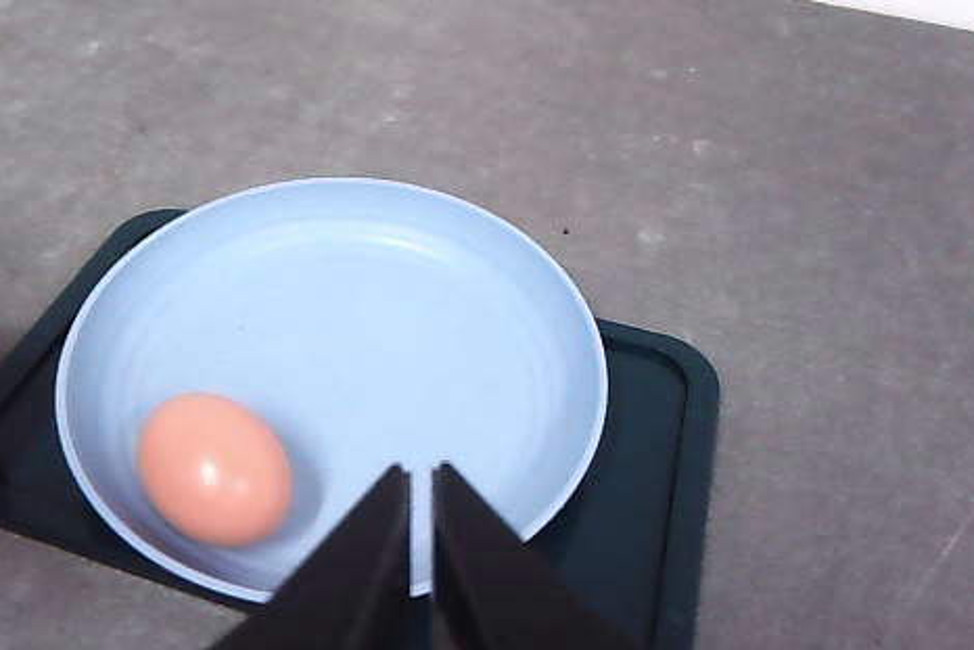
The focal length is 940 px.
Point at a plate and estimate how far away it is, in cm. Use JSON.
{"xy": [383, 318], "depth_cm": 39.0}
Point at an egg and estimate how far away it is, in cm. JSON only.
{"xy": [216, 475], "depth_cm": 29.8}
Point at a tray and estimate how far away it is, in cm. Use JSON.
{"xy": [623, 540], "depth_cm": 33.2}
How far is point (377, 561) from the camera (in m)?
0.094
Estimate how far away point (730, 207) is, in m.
0.477
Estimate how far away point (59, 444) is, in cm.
34.8
